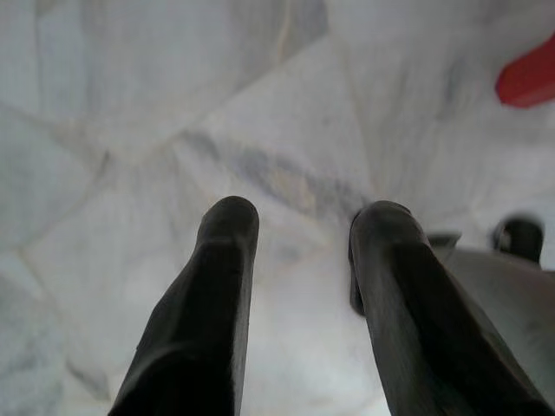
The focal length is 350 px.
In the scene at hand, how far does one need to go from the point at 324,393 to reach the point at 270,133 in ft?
1.662

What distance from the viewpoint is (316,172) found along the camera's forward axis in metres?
0.644

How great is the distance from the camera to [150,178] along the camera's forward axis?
0.674 metres

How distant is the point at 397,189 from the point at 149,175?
46.2 cm

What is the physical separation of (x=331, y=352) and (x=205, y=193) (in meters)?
0.383

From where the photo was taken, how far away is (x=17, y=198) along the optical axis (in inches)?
27.97

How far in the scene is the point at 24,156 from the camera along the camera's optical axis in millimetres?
702

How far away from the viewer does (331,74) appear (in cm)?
62.6

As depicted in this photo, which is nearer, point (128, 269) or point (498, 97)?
point (498, 97)

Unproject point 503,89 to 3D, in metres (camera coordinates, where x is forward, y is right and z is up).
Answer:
(0.589, 0.373, 0.201)

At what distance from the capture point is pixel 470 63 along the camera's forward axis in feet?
1.986

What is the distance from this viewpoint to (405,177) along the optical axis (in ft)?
2.072

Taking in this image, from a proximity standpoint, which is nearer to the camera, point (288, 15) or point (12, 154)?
point (288, 15)

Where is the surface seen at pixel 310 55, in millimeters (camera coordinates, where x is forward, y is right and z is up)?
(627, 51, 274)

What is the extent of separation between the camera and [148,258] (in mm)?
691

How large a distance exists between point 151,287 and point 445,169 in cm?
59.6

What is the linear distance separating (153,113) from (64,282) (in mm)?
390

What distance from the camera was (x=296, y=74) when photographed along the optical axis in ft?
2.072

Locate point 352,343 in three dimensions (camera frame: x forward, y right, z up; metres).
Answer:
(0.665, 0.134, -0.254)

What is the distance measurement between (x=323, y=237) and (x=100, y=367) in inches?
20.94
